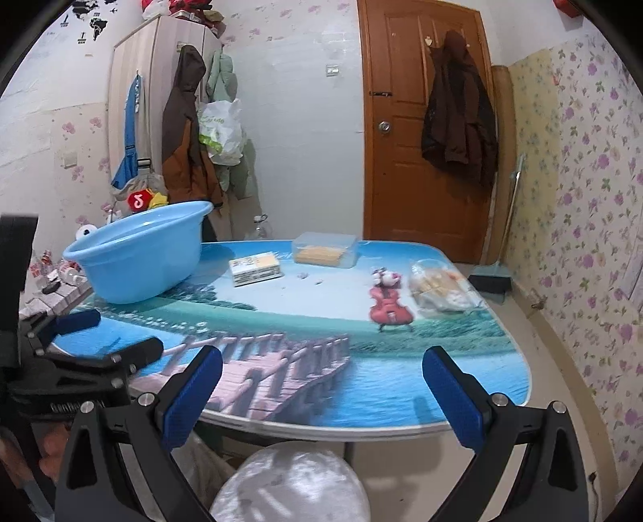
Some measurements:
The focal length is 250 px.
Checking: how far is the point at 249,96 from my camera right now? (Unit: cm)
129.0 centimetres
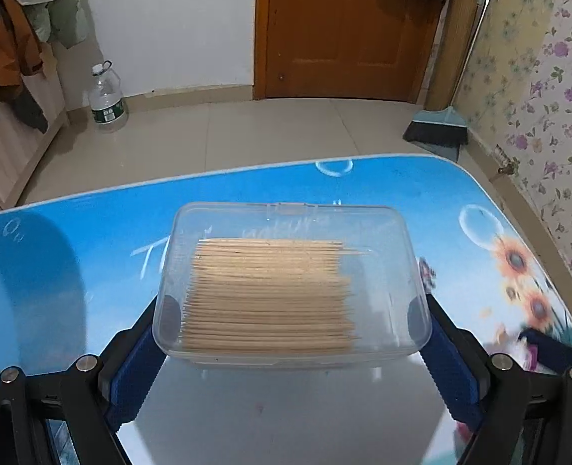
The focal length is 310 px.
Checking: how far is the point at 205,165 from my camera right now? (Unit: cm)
109.9 centimetres
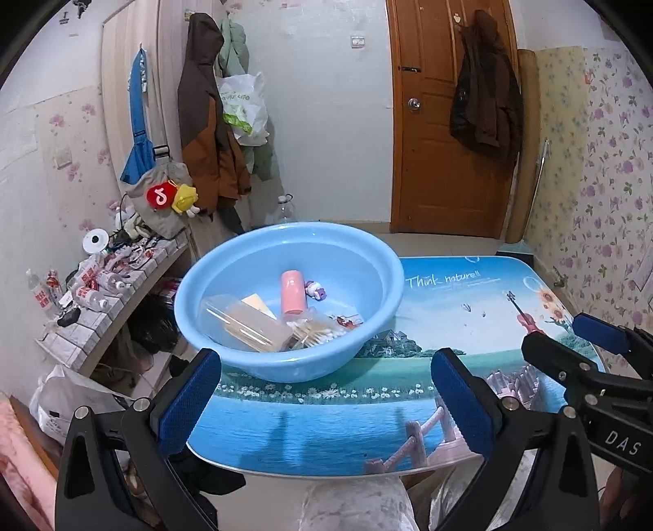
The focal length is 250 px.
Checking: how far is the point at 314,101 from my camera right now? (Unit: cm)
123.5 centimetres
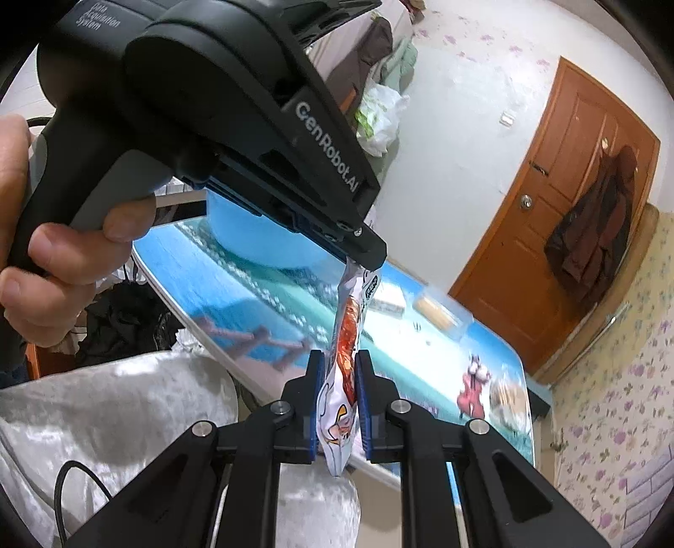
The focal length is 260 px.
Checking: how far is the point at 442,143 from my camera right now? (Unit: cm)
130.4 centimetres
